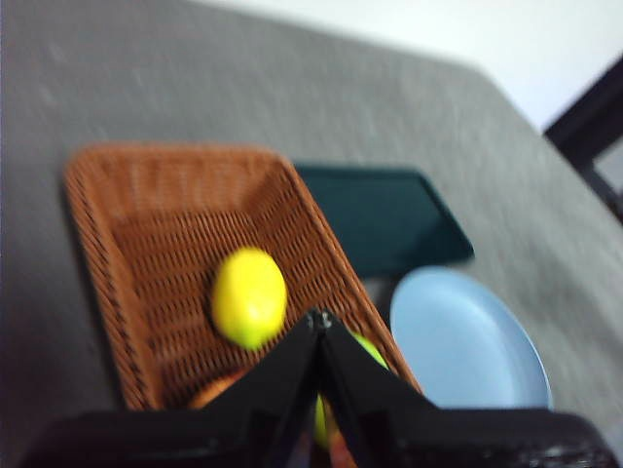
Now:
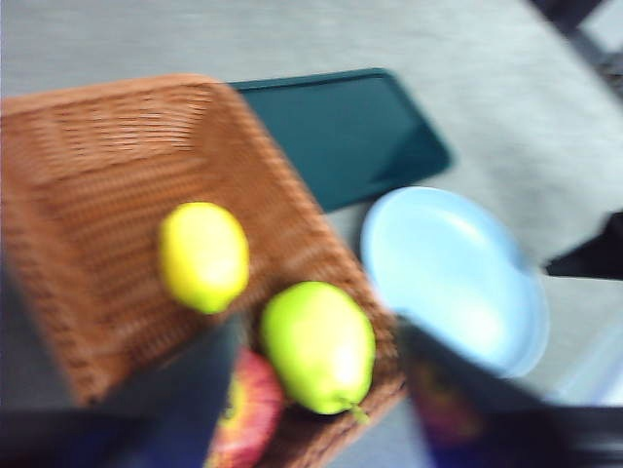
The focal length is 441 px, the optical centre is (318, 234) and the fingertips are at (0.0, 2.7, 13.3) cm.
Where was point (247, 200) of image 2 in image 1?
[291, 256]
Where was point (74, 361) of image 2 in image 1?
[132, 365]
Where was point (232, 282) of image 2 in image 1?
[272, 321]
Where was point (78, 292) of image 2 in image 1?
[135, 311]
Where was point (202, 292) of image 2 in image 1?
[248, 326]
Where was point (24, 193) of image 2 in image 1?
[108, 220]
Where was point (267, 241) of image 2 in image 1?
[304, 294]
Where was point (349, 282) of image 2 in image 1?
[379, 339]
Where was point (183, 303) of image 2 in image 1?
[227, 335]
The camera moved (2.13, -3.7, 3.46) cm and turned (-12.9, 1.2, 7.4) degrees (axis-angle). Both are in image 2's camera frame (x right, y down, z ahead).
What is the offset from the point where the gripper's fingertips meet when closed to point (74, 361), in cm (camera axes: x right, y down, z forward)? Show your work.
Match in image 1: (132, 365)
Lens distortion: small
Corrected for the turn = (132, 365) rotated by (12.9, -1.2, -7.4) degrees = (141, 285)
Disparity in y = 285 - 361 = -76 px
Pixels from centre = 285 - 234 = 51 px
Depth = (focal length * move down - pixels from centre * move ahead) / disparity = (441 * (-3.7) - 51 * 3.46) / (-76) = (-1631.7 - 176.46) / (-76) = -1808.16 / (-76) = 23.8 cm
Right of the camera = (x - centre x) * depth / focal length = (74 - 318) * 23.8 / 441 = -13.2 cm
Down from the camera = (y - centre y) * depth / focal length = (361 - 234) * 23.8 / 441 = 6.9 cm
From the fingertips = (right, down, depth) - fingertips = (-13.2, 6.9, 23.8) - (0.0, 2.7, 13.3) = (-13.2, 4.2, 10.5) cm
Would the fingertips close on that exact spot? no
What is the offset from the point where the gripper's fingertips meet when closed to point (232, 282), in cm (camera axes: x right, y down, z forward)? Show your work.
Match in image 1: (272, 321)
Lens distortion: small
Corrected for the turn = (272, 321) rotated by (12.9, -1.2, -7.4) degrees = (269, 227)
Disparity in y = 227 - 282 = -55 px
Pixels from centre = 227 - 234 = -7 px
Depth = (focal length * move down - pixels from centre * move ahead) / disparity = (441 * (-3.7) - (-7) * 3.46) / (-55) = (-1631.7 - (-24.22)) / (-55) = -1607.48 / (-55) = 29.2 cm
Right of the camera = (x - centre x) * depth / focal length = (232 - 318) * 29.2 / 441 = -5.7 cm
Down from the camera = (y - centre y) * depth / focal length = (282 - 234) * 29.2 / 441 = 3.2 cm
From the fingertips = (right, down, depth) - fingertips = (-5.7, 3.2, 29.2) - (0.0, 2.7, 13.3) = (-5.7, 0.5, 15.9) cm
Would the fingertips close on that exact spot? no
